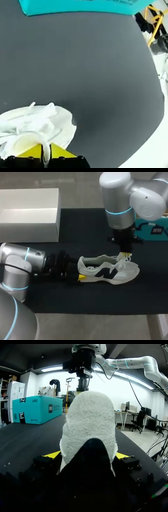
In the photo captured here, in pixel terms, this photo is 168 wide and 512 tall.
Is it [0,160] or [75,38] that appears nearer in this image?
[0,160]

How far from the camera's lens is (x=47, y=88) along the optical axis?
0.231 metres

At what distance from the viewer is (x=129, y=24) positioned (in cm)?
40.1

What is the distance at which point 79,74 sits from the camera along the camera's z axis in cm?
26.9

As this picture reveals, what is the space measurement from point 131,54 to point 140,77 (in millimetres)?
72

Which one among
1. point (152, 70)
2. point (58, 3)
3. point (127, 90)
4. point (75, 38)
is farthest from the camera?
point (152, 70)

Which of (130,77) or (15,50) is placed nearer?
(15,50)

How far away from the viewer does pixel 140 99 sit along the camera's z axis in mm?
360

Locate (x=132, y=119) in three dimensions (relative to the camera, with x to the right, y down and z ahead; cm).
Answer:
(13.4, 9.0, 33.2)

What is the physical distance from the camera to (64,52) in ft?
0.854

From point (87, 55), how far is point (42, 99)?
138mm

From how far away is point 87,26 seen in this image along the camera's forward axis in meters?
0.305

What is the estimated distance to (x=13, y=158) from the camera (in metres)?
0.069

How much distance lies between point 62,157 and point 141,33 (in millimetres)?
480

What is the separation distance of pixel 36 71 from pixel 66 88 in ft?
0.211

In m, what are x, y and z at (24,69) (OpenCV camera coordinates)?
(-0.103, -0.027, 0.216)

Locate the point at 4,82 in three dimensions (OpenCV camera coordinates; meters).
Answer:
(-0.133, -0.004, 0.194)

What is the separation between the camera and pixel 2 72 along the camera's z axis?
0.639 feet

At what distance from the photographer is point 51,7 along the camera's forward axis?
0.792 ft

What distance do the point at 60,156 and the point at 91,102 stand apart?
0.622 ft

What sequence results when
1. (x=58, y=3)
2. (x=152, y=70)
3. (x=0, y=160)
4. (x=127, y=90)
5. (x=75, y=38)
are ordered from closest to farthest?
(x=0, y=160), (x=58, y=3), (x=75, y=38), (x=127, y=90), (x=152, y=70)

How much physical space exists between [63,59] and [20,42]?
0.296 ft
